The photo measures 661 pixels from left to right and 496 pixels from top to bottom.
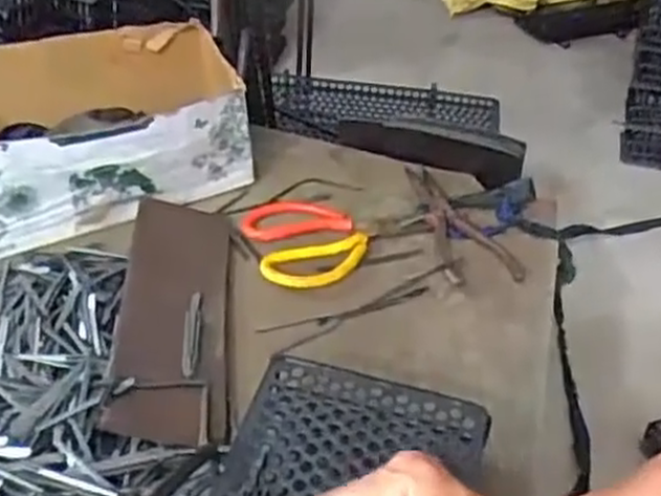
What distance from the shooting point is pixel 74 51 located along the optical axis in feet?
2.77

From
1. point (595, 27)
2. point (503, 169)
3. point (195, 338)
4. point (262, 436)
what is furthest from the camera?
point (595, 27)

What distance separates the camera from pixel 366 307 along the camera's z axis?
0.69 m

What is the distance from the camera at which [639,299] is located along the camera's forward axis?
1510 millimetres

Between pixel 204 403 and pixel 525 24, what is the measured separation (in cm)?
196.5

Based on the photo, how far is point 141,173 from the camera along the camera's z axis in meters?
0.75

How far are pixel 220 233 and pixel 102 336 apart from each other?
6.79 inches

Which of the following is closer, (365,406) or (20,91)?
(365,406)

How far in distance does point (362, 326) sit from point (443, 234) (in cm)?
14.0

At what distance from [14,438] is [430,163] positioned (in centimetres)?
48.9

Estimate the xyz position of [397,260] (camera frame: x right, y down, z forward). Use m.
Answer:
(0.062, 0.010, 0.743)

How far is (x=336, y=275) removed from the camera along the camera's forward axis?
71.5cm

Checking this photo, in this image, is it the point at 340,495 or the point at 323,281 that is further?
the point at 323,281

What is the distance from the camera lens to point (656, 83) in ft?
5.40

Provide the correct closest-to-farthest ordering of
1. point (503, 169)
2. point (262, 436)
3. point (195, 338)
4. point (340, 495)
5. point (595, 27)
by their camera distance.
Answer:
point (340, 495), point (262, 436), point (195, 338), point (503, 169), point (595, 27)

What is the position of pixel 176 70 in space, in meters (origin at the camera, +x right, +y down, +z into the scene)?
(-0.173, -0.201, 0.904)

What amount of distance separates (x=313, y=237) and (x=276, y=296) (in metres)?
0.08

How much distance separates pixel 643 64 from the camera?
63.86 inches

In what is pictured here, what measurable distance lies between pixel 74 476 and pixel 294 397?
0.488ft

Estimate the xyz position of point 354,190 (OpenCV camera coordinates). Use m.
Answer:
(0.025, -0.060, 0.818)

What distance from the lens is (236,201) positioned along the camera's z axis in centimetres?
80.0

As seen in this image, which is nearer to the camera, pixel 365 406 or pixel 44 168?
pixel 365 406

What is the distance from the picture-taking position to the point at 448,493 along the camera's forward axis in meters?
0.35
